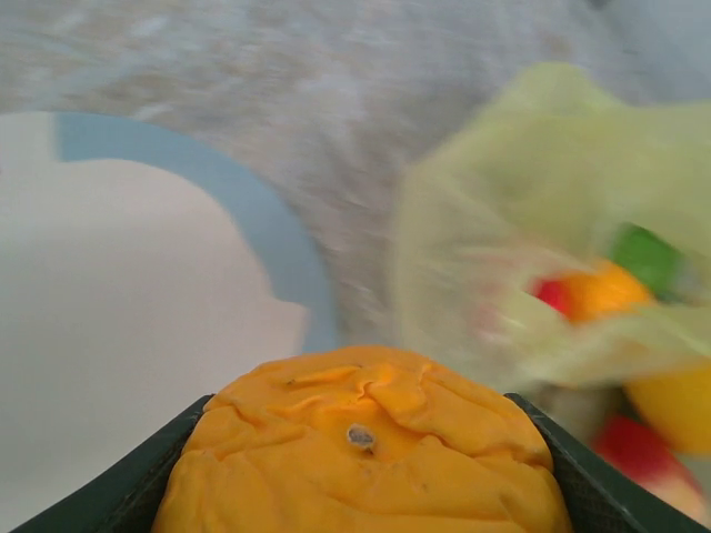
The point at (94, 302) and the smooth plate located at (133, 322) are 2.1cm apart.
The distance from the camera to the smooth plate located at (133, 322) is 21.4cm.
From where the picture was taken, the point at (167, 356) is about 21.3cm away.
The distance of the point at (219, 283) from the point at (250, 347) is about 4.0cm.
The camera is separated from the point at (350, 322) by 26.0cm.
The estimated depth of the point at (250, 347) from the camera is 23.0cm.
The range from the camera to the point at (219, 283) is 23.9cm.
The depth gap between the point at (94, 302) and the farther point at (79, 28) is 7.3cm.
